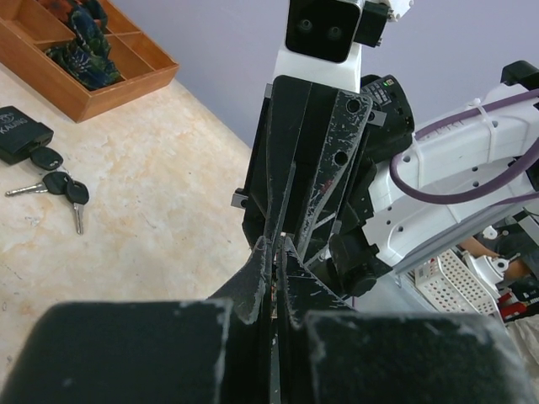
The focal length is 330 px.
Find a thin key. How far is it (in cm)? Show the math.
Pixel: (47, 159)
Edge pixels: (36, 148), (56, 169)
Size in the image = sqrt((56 - 36)^2 + (169 - 148)^2) = 29 px
True size ≈ 2.9 cm
Depth = focal length * true size / size in the image = 330 * 2.9 / 29 = 33.0 cm
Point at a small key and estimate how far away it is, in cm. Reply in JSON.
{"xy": [77, 194], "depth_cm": 35.5}
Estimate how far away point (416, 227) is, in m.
0.418
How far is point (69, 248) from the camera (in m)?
0.325
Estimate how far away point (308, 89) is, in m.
0.194
